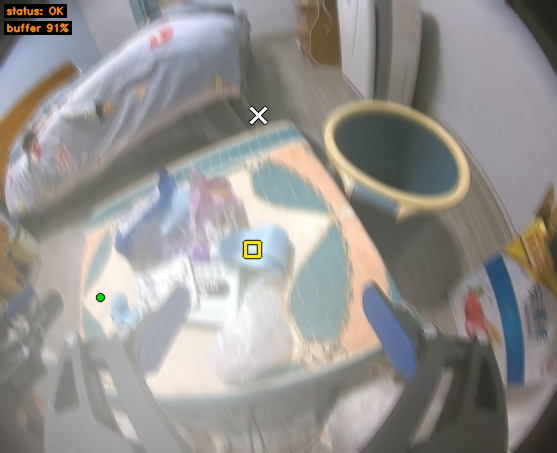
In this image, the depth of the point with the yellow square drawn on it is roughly 22.9 cm.
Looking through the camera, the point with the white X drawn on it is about 84.9 cm away.
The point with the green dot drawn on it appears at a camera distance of 26.6 cm.
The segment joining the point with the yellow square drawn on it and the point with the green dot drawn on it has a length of 30.1 cm.
